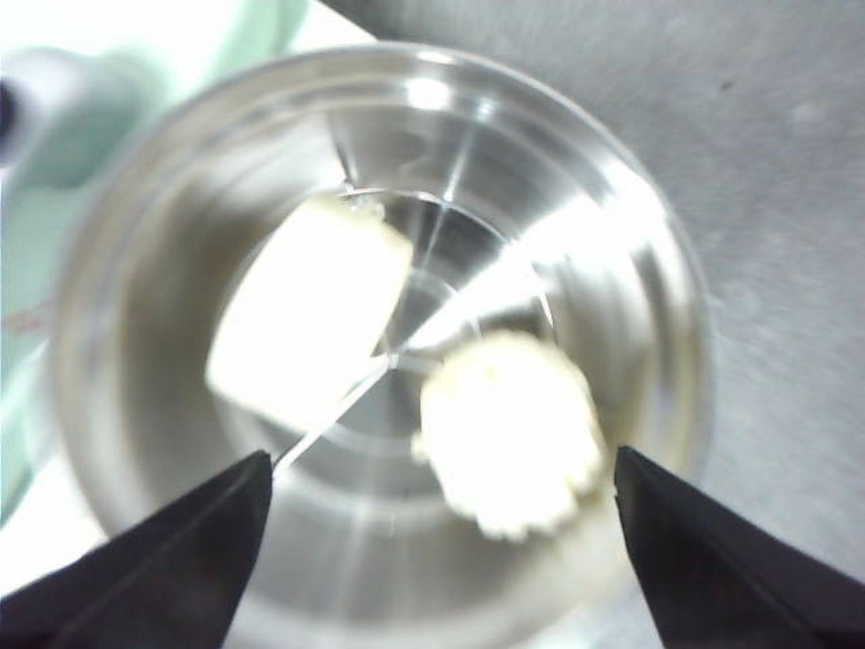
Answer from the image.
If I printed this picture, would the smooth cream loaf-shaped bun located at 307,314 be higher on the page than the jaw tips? Yes.
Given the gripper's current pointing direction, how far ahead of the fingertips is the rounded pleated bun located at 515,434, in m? 0.040 metres.
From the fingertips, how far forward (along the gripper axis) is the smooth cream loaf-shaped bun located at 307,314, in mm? 39 millimetres.
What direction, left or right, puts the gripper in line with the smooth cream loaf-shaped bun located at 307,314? Left.
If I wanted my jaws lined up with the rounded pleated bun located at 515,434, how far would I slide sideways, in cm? Right by 1.9 centimetres.
